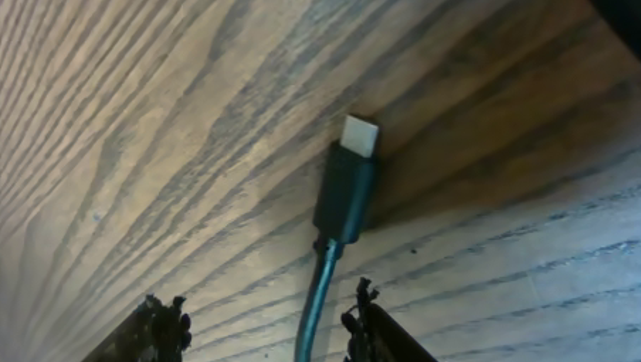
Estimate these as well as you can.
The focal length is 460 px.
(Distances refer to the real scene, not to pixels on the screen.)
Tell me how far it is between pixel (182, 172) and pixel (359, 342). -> 7.4 centimetres
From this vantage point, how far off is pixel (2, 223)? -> 22.7 centimetres
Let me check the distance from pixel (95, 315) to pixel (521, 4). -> 22.8 centimetres
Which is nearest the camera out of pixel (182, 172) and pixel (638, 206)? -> Pixel (638, 206)
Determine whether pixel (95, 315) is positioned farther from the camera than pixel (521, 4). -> Yes
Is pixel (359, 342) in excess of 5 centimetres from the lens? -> Yes
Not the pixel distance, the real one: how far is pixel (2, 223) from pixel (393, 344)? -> 23.5 centimetres
